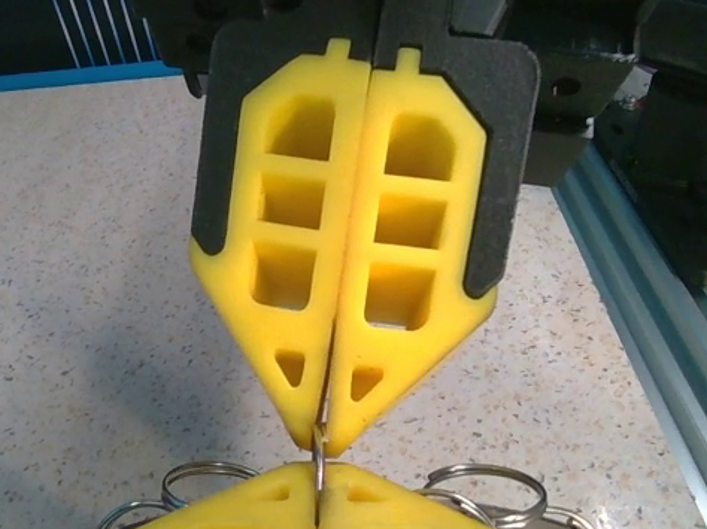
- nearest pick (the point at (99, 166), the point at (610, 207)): The point at (610, 207)
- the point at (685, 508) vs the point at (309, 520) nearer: The point at (309, 520)
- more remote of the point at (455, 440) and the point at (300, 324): The point at (455, 440)
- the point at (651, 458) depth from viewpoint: 24.8 cm
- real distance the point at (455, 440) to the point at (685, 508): 9.0 cm
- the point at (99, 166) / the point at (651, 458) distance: 42.8 cm
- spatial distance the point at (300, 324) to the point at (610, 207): 34.1 cm
